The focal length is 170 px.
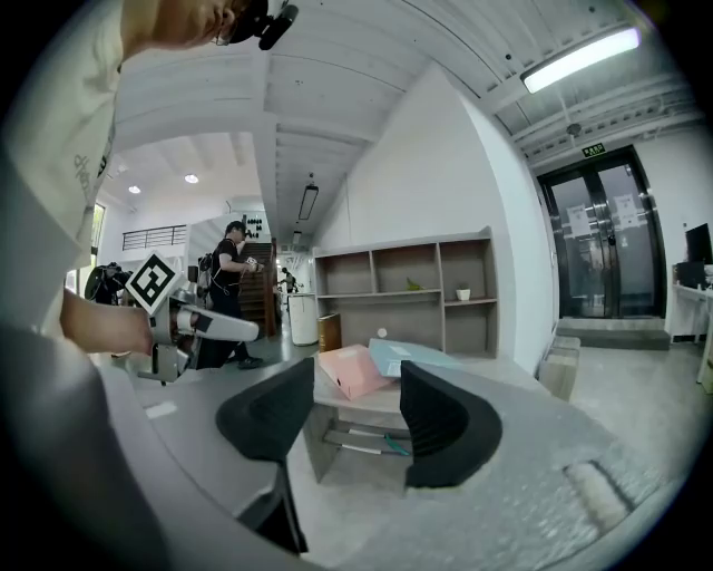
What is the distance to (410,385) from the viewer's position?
0.07 m

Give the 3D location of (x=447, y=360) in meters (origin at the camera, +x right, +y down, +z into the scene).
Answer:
(0.342, 0.301, 0.558)

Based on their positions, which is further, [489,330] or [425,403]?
[489,330]

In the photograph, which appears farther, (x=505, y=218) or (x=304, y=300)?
(x=304, y=300)

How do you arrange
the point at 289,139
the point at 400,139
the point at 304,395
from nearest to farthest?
1. the point at 304,395
2. the point at 400,139
3. the point at 289,139

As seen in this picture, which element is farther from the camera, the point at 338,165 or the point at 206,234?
the point at 206,234

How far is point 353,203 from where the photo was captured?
84.45 inches

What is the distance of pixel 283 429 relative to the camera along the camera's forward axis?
0.207ft

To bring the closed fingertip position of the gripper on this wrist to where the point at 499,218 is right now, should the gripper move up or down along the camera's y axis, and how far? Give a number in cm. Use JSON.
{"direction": "up", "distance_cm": 36.7}

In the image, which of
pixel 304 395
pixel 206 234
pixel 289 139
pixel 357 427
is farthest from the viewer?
pixel 206 234

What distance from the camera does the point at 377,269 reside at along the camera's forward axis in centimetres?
86.8

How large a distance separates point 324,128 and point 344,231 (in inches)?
55.50

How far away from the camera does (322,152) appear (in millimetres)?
1890

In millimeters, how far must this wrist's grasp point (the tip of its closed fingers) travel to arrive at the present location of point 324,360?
668

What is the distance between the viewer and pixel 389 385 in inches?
22.12

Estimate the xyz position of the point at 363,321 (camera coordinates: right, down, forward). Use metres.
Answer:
(0.037, 0.225, 0.916)

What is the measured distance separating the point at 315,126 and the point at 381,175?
82.4 cm

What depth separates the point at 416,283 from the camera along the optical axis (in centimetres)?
77.8

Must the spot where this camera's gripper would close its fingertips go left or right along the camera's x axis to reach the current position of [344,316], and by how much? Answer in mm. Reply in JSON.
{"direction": "left", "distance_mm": 63}

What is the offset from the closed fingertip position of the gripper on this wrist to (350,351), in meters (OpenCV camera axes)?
(-0.025, 0.285, 0.660)

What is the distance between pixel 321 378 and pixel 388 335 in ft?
1.35

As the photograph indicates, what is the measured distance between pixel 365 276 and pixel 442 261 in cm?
41.1

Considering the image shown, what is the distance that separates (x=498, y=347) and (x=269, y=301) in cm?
308.5

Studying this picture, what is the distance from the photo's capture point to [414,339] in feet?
2.72

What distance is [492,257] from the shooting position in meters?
0.62

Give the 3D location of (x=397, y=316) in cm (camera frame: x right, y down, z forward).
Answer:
(21.2, 18.4, 86.1)

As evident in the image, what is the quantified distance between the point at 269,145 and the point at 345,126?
90.5 cm
